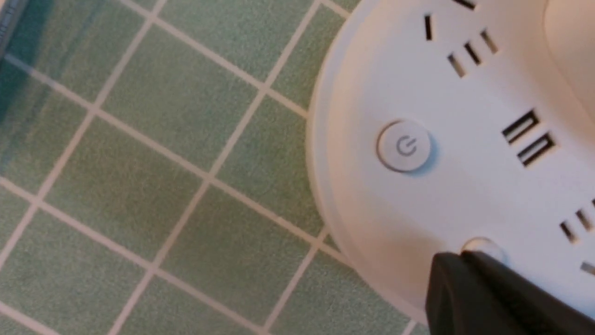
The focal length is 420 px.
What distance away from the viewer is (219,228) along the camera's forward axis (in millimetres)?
158

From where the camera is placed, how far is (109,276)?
15.6 centimetres

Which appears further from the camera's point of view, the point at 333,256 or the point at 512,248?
the point at 333,256

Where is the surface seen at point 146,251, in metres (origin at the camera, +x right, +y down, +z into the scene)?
(-0.056, 0.030, 0.157)

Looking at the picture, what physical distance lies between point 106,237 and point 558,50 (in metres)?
0.163

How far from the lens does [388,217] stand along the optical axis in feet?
0.438

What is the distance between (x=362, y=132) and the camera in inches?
5.18

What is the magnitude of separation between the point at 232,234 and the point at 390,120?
7.2 centimetres

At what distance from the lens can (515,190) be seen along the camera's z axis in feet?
0.436

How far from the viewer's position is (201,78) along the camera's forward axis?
15.6cm

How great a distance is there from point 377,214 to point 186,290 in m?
0.078

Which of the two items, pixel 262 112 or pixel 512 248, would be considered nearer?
pixel 512 248

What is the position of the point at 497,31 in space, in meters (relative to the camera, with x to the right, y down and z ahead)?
(0.062, -0.044, 0.131)

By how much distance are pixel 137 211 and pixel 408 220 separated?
0.317 feet

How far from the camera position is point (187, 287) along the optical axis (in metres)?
0.158

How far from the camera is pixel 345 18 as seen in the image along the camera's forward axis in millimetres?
159

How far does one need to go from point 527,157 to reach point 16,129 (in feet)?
0.575

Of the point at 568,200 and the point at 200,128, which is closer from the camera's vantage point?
the point at 568,200

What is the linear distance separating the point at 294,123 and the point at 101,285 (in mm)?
93

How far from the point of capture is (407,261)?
0.442 ft

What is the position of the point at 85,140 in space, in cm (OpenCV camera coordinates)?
(-7.7, -1.1, 15.4)
